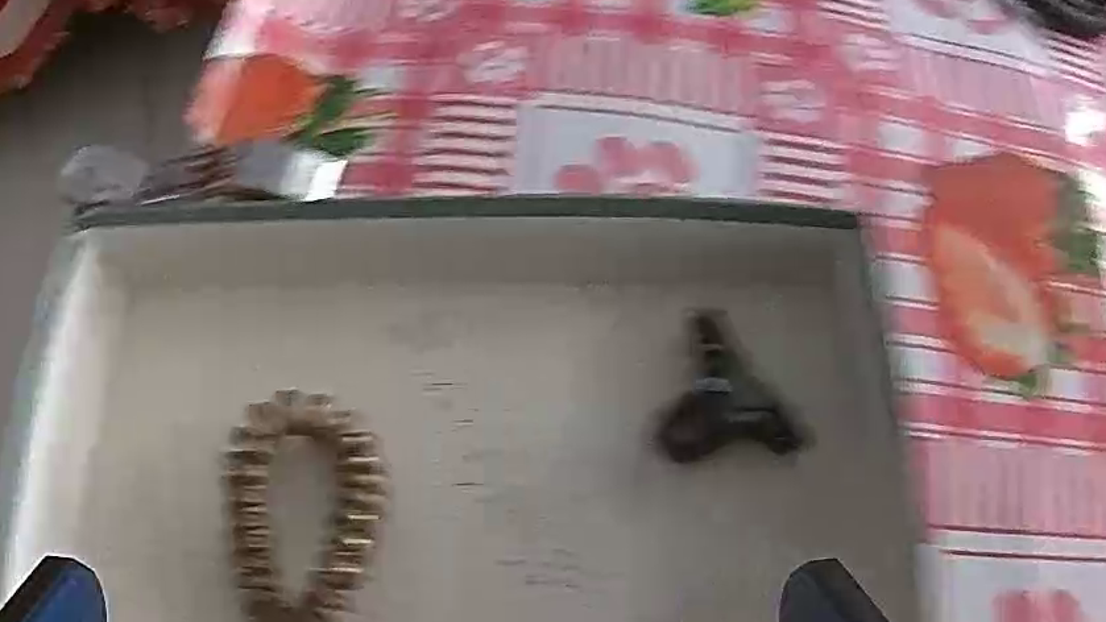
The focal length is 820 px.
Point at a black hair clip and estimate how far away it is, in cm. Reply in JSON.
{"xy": [729, 407], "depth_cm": 18.5}
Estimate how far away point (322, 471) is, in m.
0.196
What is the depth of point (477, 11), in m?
0.267
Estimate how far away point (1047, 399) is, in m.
0.191
